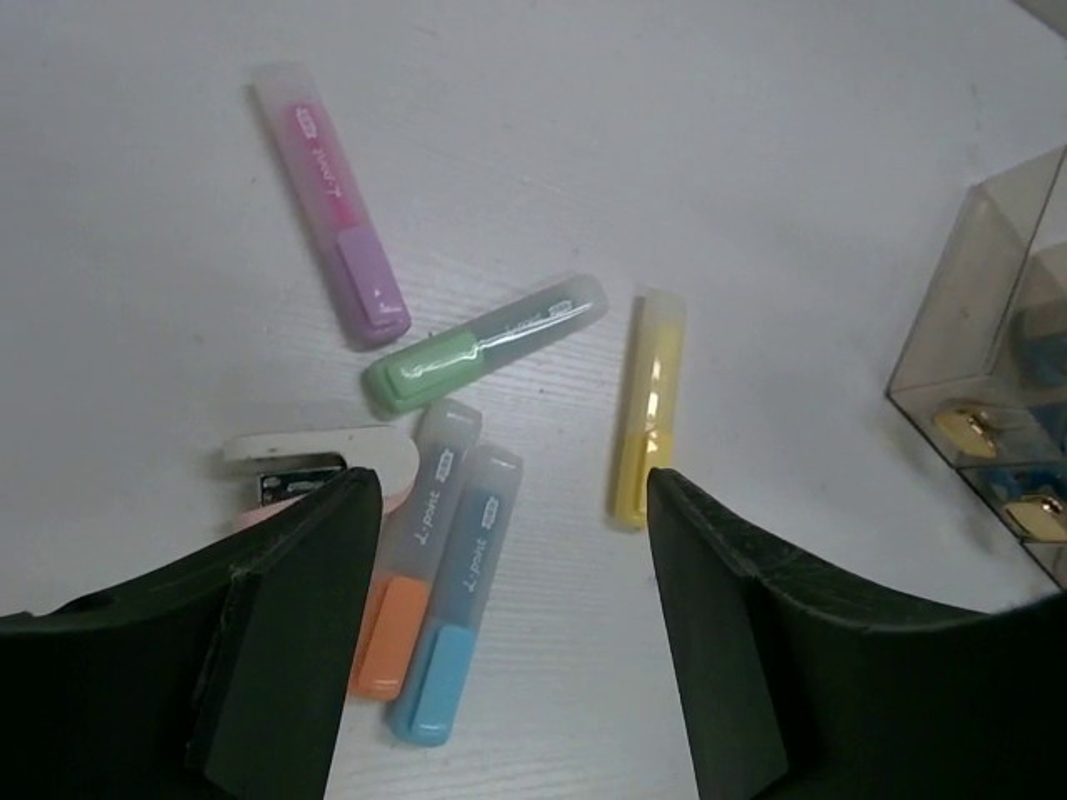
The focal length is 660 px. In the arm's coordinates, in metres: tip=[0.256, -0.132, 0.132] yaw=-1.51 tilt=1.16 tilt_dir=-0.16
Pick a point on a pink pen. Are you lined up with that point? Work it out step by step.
Pink pen: at (345, 237)
Going straight down, the gripper lands at: (398, 509)
Gap right in the picture ≈ -0.025 m
Gap up in the picture ≈ 0.106 m
Picture right, in the arm's axes = (cos(yaw), sin(yaw)) = (cos(-1.51), sin(-1.51)) = (0.061, -0.998)
Picture up, in the arm's axes = (-sin(yaw), cos(yaw)) = (0.998, 0.061)
Move = gap right × picture right + gap up × picture up = -0.025 × (0.061, -0.998) + 0.106 × (0.998, 0.061) = (0.104, 0.031) m
Target = tip + move = (0.256, -0.132) + (0.104, 0.031) = (0.360, -0.101) m
Distance to move = √(0.104² + 0.031²) = 0.109 m
Lined up (within 0.02 m)? 0.109 ≥ 0.02, so no
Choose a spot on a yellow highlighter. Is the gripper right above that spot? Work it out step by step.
Yellow highlighter: at (646, 449)
Going straight down, the gripper lands at: (398, 509)
Gap right in the picture ≈ 0.118 m
Gap up in the picture ≈ 0.030 m
Picture right, in the arm's axes = (cos(yaw), sin(yaw)) = (cos(-1.51), sin(-1.51)) = (0.061, -0.998)
Picture up, in the arm's axes = (-sin(yaw), cos(yaw)) = (0.998, 0.061)
Move = gap right × picture right + gap up × picture up = 0.118 × (0.061, -0.998) + 0.030 × (0.998, 0.061) = (0.037, -0.116) m
Target = tip + move = (0.256, -0.132) + (0.037, -0.116) = (0.293, -0.248) m
Distance to move = √(0.037² + (-0.116)²) = 0.122 m
Lined up (within 0.02 m)? 0.122 ≥ 0.02, so no
